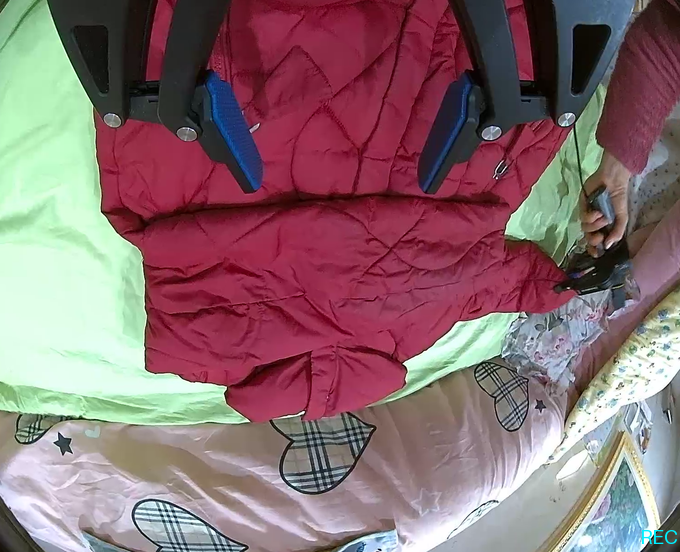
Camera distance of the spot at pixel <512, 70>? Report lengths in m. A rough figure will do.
0.04
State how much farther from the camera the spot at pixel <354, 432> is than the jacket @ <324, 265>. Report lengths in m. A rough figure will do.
0.20
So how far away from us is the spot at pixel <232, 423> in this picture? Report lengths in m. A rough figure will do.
0.41
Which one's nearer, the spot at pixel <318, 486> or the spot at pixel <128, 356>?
spot at pixel <128, 356>
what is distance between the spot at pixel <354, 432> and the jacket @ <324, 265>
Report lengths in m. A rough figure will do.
0.36
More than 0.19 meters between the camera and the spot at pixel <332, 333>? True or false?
true
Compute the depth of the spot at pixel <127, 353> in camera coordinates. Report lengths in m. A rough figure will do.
0.28
